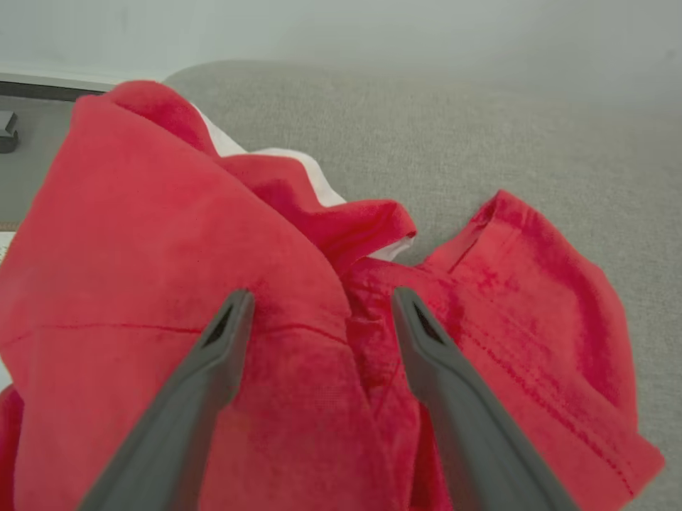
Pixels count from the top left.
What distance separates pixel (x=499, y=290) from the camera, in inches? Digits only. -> 7.2
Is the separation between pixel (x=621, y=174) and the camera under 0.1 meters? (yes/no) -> No
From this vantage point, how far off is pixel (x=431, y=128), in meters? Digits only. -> 0.228
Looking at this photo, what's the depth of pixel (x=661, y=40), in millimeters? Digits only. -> 388
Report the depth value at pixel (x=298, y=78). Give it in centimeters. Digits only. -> 24.8
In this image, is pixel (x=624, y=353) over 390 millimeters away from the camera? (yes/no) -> No
